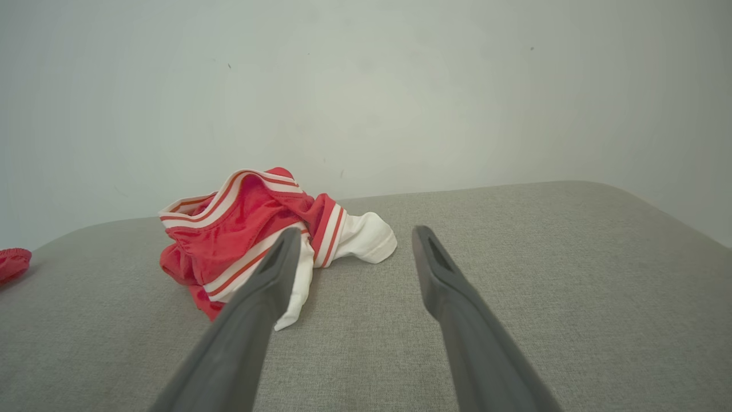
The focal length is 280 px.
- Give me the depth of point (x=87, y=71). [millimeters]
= 575
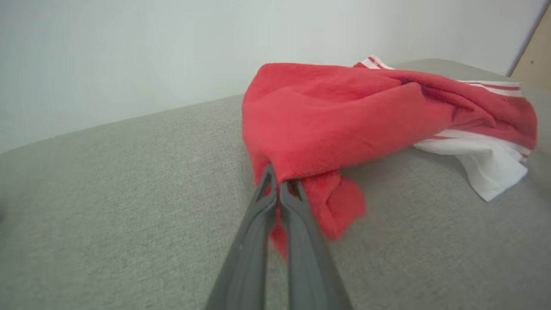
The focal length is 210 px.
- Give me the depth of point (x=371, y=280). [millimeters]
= 140
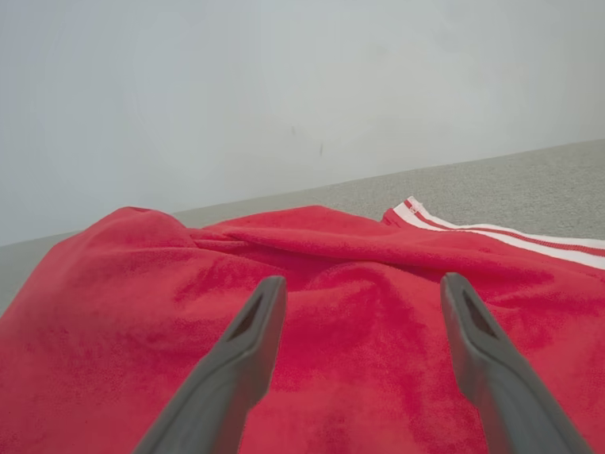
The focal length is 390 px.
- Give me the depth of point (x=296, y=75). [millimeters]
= 578
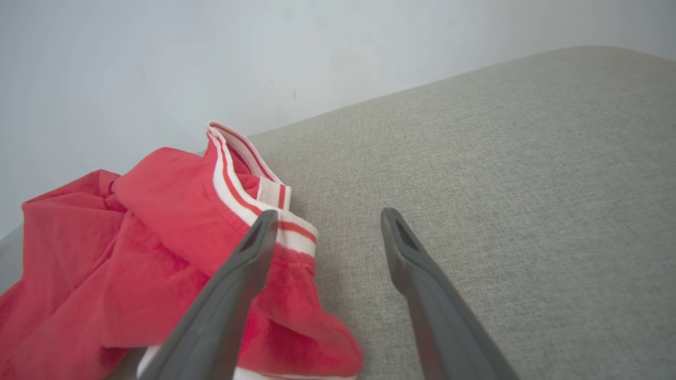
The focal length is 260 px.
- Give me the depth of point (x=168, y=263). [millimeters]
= 147
